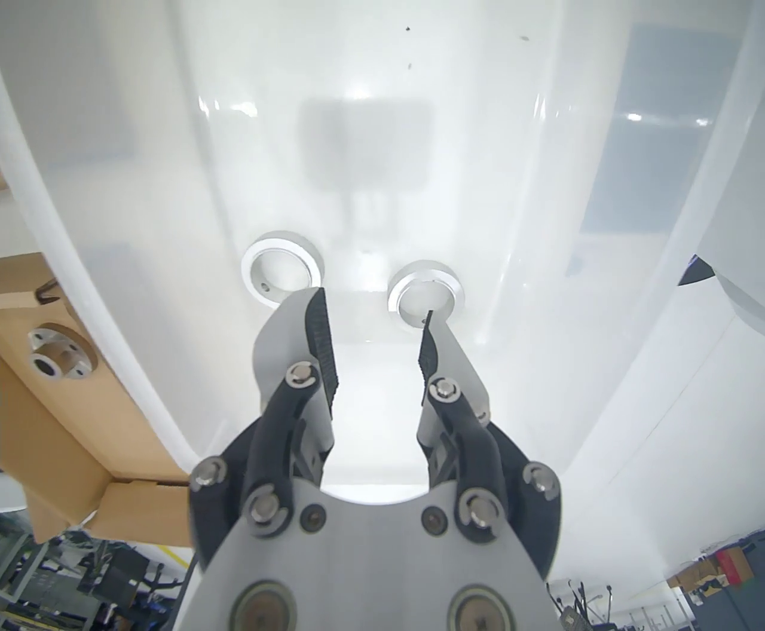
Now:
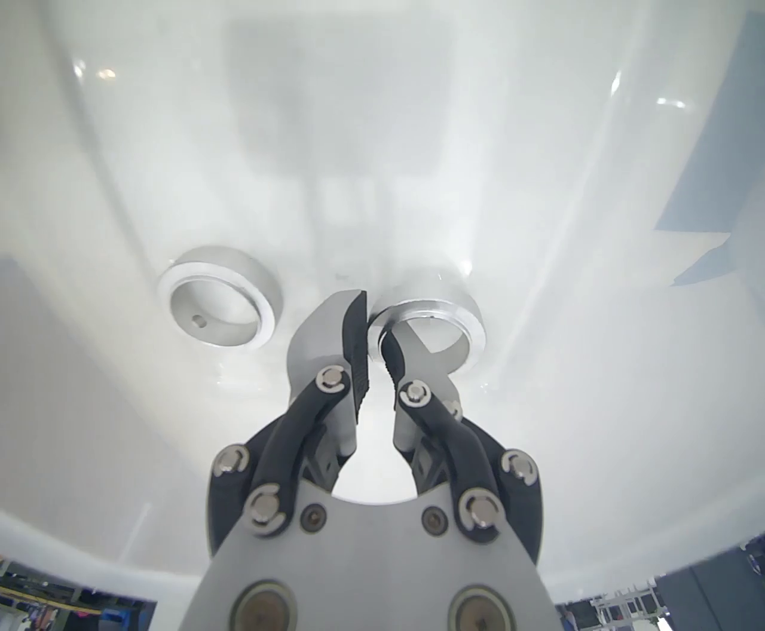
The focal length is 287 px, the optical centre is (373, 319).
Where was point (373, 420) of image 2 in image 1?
[388, 379]
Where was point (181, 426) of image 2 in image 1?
[232, 387]
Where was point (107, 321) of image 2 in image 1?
[194, 290]
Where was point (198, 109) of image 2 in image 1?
[282, 142]
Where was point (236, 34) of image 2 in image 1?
[310, 99]
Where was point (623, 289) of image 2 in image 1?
[571, 259]
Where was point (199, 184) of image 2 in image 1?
[278, 189]
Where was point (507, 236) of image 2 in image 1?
[479, 220]
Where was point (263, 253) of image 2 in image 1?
[314, 235]
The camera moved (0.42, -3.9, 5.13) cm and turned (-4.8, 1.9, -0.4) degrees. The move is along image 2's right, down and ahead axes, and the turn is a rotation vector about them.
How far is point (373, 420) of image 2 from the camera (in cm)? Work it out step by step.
Match in image 1: (388, 379)
Lens distortion: small
Corrected for the turn = (388, 379) rotated by (4.8, -1.9, 0.4) degrees = (378, 354)
Parallax in y = 354 − 420 = -66 px
Pixels from centre = 354 − 319 = 35 px
Depth = (focal length × move down − pixels from centre × move ahead) ÷ parallax = (287 × (-3.9) − 35 × 5.13) ÷ (-66) = (-1119.3 − 179.55) ÷ (-66) = -1298.85 ÷ (-66) = 19.7 cm
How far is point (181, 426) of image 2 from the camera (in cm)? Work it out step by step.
Match in image 1: (232, 387)
Lens distortion: small
Corrected for the turn = (232, 387) rotated by (4.8, -1.9, 0.4) degrees = (222, 362)
Parallax in y = 362 − 426 = -64 px
Pixels from centre = 362 − 319 = 43 px
Depth = (focal length × move down − pixels from centre × move ahead) ÷ parallax = (287 × (-3.9) − 43 × 5.13) ÷ (-64) = (-1119.3 − 220.59) ÷ (-64) = -1339.89 ÷ (-64) = 20.9 cm
